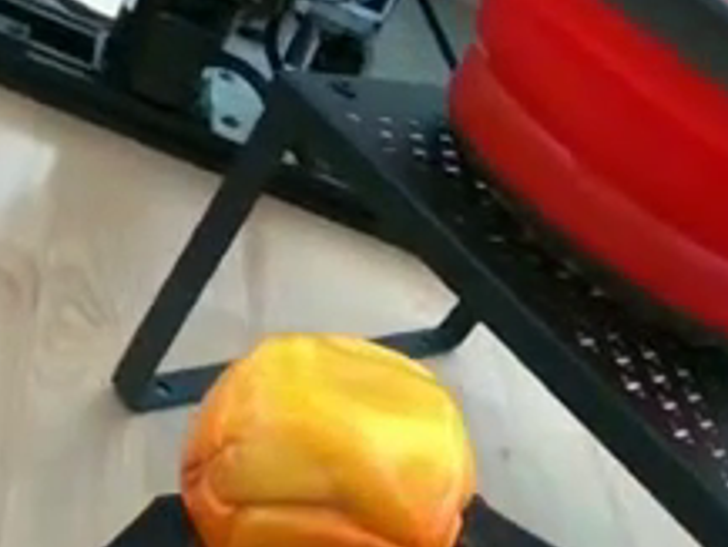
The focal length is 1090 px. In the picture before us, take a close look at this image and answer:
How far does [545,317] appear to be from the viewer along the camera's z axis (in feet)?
0.935

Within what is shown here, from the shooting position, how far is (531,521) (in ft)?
1.524

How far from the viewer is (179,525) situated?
9.3cm

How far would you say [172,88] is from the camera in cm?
54.7

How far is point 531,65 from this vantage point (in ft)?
0.980

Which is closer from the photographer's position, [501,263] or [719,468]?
[719,468]

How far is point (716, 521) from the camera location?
0.260m

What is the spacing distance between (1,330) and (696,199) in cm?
23.7

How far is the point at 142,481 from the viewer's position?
359 millimetres

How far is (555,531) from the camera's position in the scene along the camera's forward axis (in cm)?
46.7

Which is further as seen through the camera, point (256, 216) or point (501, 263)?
point (256, 216)

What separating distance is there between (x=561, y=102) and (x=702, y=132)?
38 mm

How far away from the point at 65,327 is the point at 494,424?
21.0 centimetres

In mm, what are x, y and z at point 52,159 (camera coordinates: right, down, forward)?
(-145, -53, 493)

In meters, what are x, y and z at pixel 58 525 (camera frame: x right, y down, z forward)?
(-0.095, 0.078, 0.323)

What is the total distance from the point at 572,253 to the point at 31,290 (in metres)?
0.210
